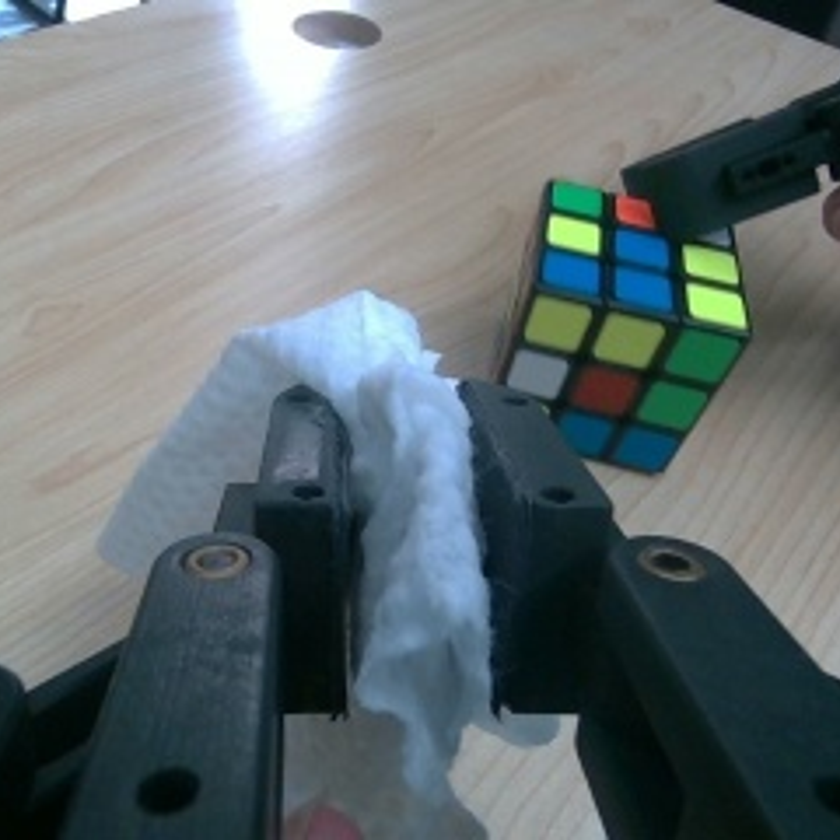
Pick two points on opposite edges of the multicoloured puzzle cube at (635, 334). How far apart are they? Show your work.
Physical size ~ 5.7 cm
Endpoints: (518, 301), (734, 363)
Size in pixels = sqrt((734 - 518)**2 + (363 - 301)**2) = 225 px
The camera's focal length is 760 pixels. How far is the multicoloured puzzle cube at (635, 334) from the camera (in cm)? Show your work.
Depth = focal length * physical size / size in pixels = 760 * 5.7 / 225 = 19.3 cm
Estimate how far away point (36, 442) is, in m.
0.218
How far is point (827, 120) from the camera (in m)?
0.188
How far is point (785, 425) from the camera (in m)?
0.249
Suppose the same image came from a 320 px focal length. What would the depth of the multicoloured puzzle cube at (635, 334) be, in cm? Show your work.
Depth = focal length * physical size / size in pixels = 320 * 5.7 / 225 = 8.1 cm
